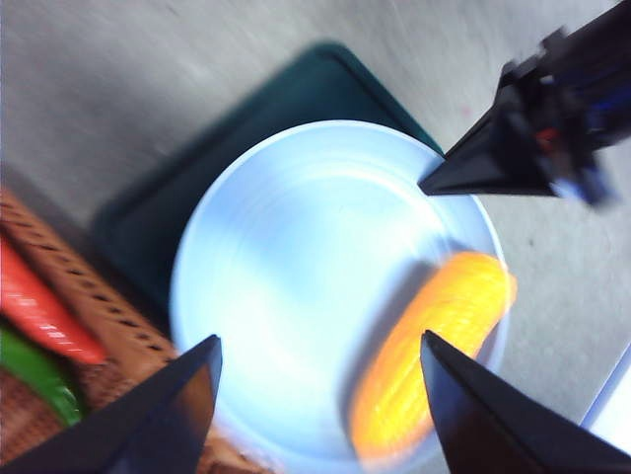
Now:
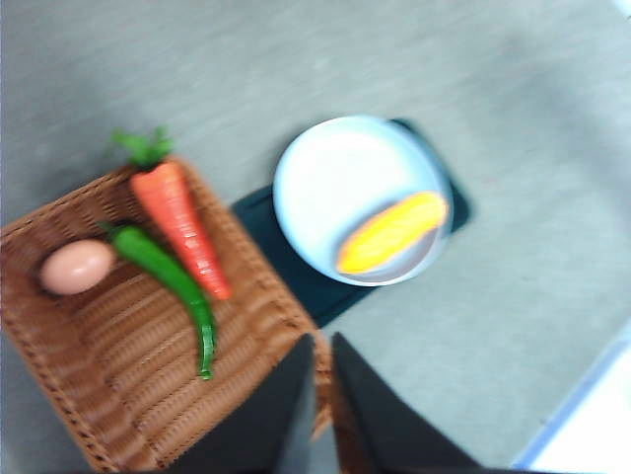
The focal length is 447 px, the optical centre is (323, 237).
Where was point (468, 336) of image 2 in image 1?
hidden
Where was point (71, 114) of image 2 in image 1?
out of view
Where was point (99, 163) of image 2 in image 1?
out of view
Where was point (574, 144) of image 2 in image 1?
hidden
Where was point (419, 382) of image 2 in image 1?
hidden
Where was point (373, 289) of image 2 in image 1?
hidden
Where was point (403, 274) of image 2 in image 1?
hidden
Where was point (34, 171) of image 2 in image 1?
out of view
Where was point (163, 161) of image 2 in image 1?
out of view
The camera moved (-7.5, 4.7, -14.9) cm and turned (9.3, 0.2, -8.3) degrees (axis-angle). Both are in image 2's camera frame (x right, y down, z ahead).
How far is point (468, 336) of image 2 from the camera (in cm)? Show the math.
In image 1: hidden, so can't triangulate
Estimated depth ≈ 50.6 cm
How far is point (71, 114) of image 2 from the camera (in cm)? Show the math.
In image 1: out of view, so can't triangulate
Estimated depth ≈ 48.6 cm
